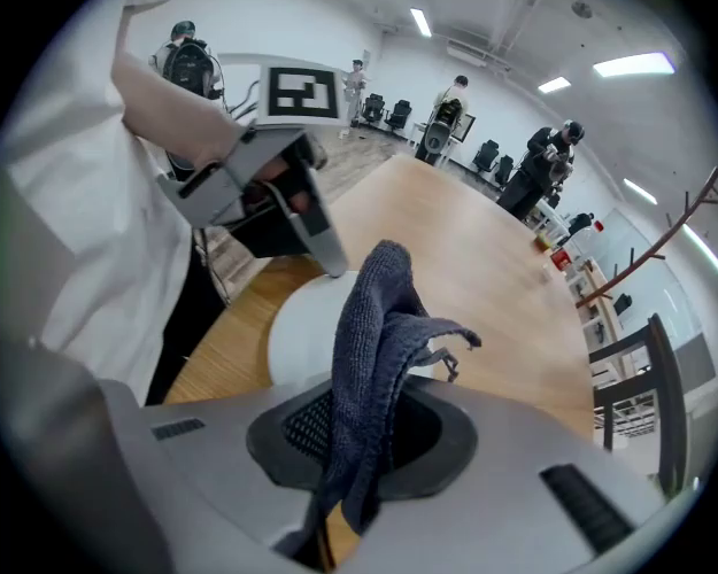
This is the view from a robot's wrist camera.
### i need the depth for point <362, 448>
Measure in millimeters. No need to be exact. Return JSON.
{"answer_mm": 67}

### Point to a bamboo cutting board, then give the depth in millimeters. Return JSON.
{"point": null, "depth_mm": null}

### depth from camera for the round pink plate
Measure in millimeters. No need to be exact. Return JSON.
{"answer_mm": null}

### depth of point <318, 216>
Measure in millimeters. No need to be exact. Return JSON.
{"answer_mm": 132}

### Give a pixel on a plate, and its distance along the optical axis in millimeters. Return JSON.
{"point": [299, 333], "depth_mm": 146}

